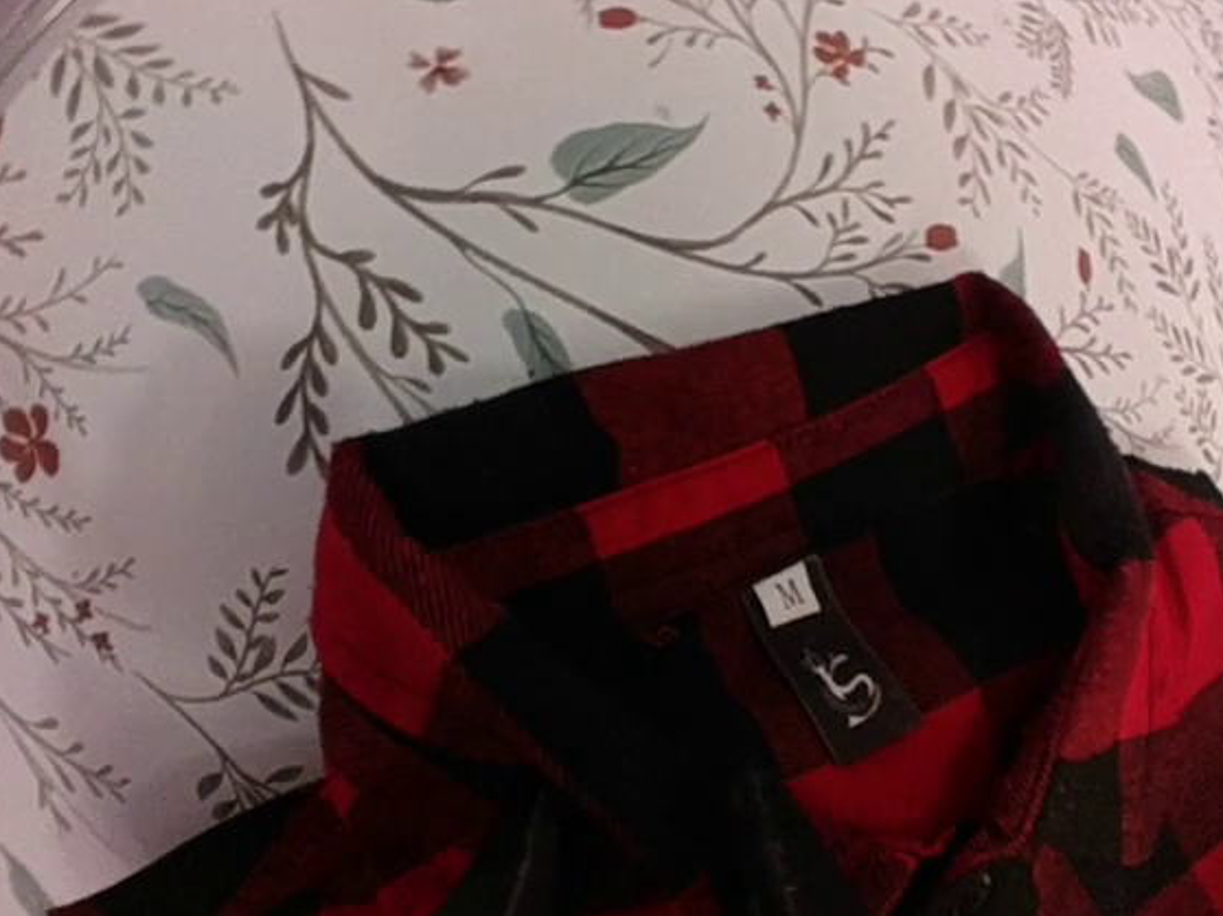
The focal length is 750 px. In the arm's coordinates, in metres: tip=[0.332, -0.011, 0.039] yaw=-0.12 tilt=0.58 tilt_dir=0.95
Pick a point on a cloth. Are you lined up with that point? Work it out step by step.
Cloth: at (577, 765)
Going straight down, the gripper lands at: (653, 799)
Offset right in the image ≈ -0.012 m
Offset up in the image ≈ 0.011 m
Image right, in the arm's axes = (cos(yaw), sin(yaw)) = (cos(-0.12), sin(-0.12)) = (0.993, -0.120)
Image up, in the arm's axes = (-sin(yaw), cos(yaw)) = (0.120, 0.993)
Move = offset right × image right + offset up × image up = -0.012 × (0.993, -0.120) + 0.011 × (0.120, 0.993) = (-0.011, 0.012) m
New position = tip + move = (0.332, -0.011) + (-0.011, 0.012) = (0.321, 0.001) m
Length of the move = √((-0.011)² + 0.012²) = 0.016 m
Lined up (within 0.02 m)? 0.016 < 0.02, so yes
